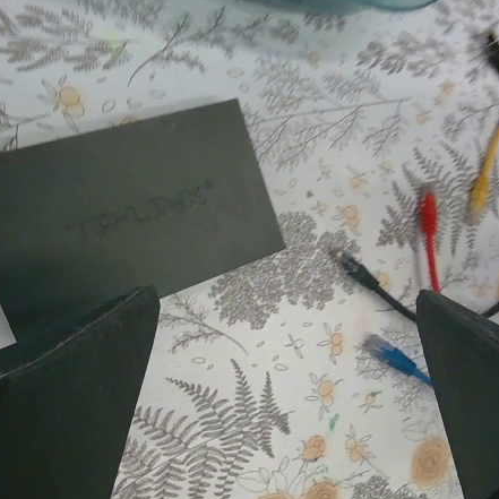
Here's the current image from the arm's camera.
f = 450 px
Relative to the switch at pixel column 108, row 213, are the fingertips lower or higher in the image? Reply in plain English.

In the image, the fingertips appear lower than the switch at pixel column 108, row 213.

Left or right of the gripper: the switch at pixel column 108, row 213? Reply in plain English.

Left, no doubt.

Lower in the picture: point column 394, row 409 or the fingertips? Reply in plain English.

Point column 394, row 409 is lower in the picture.

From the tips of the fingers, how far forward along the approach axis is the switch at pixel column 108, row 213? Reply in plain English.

3.3 inches more.

